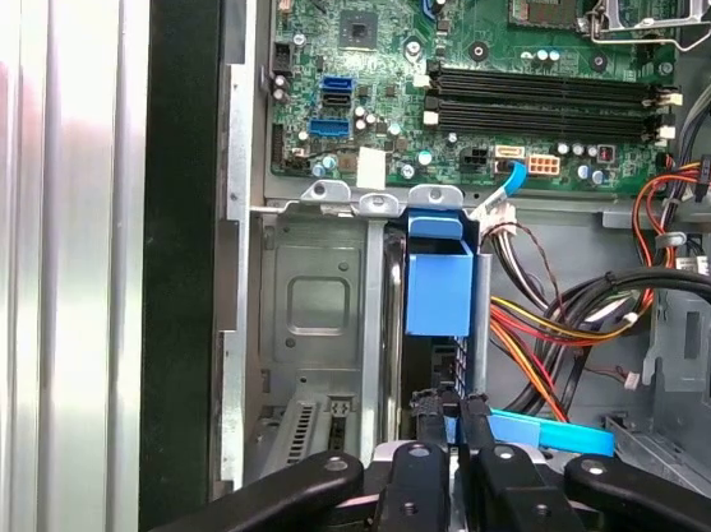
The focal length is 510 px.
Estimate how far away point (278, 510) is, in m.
0.093
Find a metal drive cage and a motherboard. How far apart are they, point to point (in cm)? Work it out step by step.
Metal drive cage: pixel (306, 304), depth ≈ 31.5 cm
Motherboard: pixel (511, 37), depth ≈ 30.7 cm
Offset across the image ≈ 20.6 cm
Depth offset = 31.5 - 30.7 = 0.8 cm
Total distance = sqrt(offset across the image^2 + depth offset^2) = sqrt(20.6^2 + 0.8^2) = 20.6 cm
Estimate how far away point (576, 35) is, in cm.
31.0
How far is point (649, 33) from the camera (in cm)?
30.5
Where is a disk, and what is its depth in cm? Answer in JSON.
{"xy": [441, 280], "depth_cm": 16.3}
